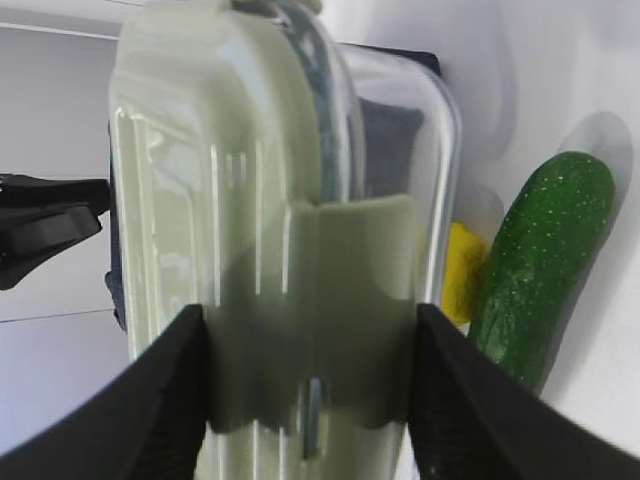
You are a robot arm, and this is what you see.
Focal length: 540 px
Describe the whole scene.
A pale green and clear plastic object fills the middle of the view, close to the camera, with dark gripper fingers at the bottom. To its right, a dark green, cucumber-like object and something yellow lie on a white surface. Another black, claw-like shape is visible at the left edge.
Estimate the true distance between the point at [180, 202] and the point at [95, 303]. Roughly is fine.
149 centimeters
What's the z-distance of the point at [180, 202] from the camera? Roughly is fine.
12 centimeters
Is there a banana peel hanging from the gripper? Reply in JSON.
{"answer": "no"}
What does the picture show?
A wrist camera view of a pale green and clear plastic object between dark gripper fingers, with a green cucumber-like item and something yellow on a white surface.
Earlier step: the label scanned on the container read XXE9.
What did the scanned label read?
The scanned label read XXE9.
